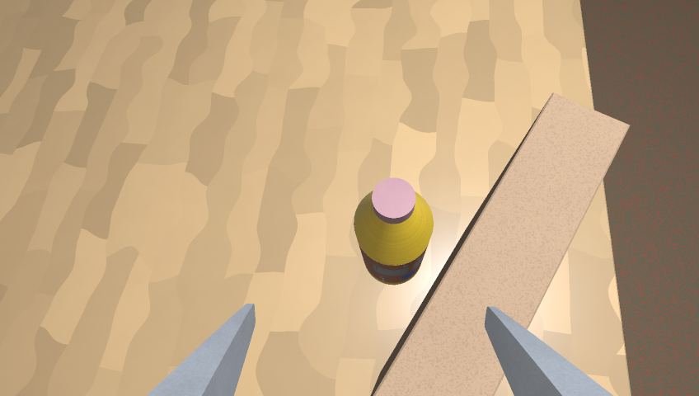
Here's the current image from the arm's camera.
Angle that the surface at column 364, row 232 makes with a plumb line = 29 deg
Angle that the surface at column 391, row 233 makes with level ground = 61 deg
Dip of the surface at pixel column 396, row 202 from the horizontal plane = 0 deg
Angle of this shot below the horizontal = 67 deg
